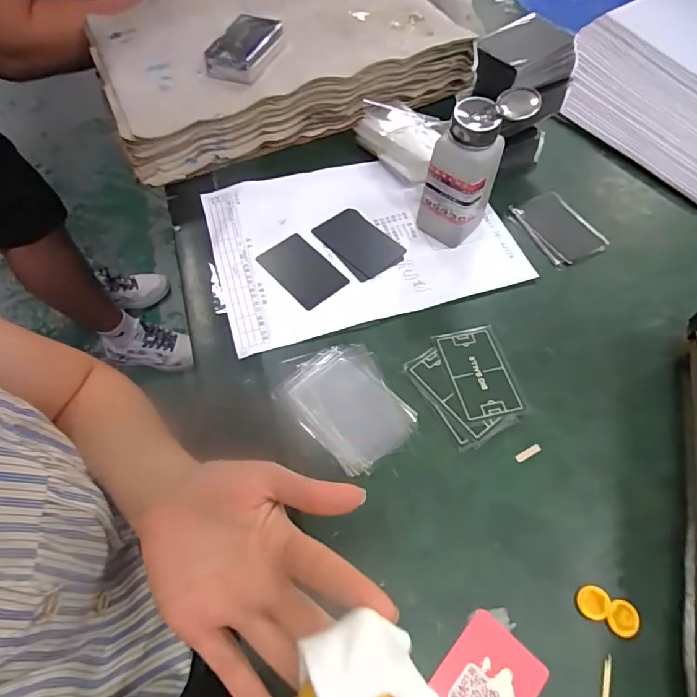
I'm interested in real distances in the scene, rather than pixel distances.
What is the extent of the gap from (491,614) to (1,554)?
0.961 ft

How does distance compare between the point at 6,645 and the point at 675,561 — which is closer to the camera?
the point at 6,645

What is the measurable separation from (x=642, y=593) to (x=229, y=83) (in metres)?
0.591

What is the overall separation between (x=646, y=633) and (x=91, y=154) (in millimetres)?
1954

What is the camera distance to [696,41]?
652mm

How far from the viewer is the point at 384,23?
1.932 feet

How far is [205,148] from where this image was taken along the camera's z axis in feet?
1.651

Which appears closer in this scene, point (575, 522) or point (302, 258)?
point (575, 522)

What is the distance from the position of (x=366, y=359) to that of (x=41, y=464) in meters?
0.241

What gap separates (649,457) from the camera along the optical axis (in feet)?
1.203

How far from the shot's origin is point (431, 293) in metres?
0.449

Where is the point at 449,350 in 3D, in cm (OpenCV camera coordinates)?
(8.9, 0.1, 41.1)

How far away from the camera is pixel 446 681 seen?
11.49 inches

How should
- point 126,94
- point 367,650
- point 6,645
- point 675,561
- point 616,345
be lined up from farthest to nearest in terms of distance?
point 126,94
point 616,345
point 675,561
point 6,645
point 367,650

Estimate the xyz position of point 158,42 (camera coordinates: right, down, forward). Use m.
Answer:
(-0.220, -0.354, 0.538)

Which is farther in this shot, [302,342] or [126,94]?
[126,94]

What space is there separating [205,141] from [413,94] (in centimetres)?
26.4

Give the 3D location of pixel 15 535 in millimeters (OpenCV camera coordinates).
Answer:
(-178, 100, 249)

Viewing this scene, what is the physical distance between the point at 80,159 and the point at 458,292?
1.749 m

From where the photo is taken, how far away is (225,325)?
43.1 centimetres

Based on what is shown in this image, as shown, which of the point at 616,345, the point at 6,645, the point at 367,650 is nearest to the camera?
the point at 367,650

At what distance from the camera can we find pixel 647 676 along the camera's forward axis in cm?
29.5

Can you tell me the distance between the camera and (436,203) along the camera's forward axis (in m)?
0.446
